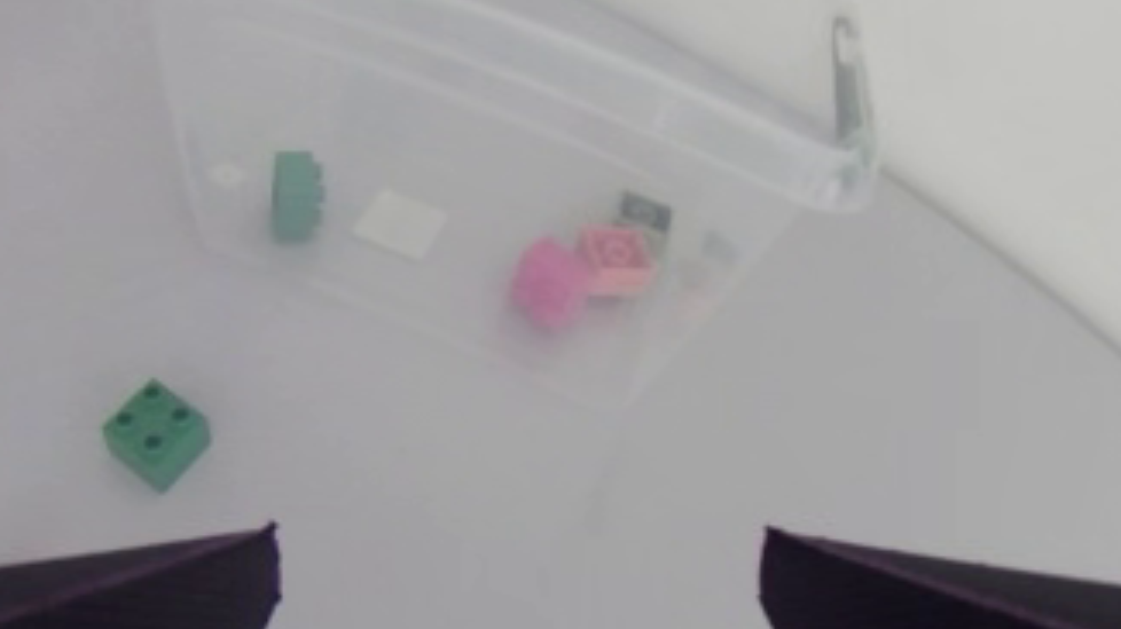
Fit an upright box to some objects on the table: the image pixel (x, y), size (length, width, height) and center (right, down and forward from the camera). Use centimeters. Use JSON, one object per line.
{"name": "green toy block", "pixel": [156, 434], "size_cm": [3.5, 3.3, 2.3], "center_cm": [-15.8, 4.9, 27.5]}

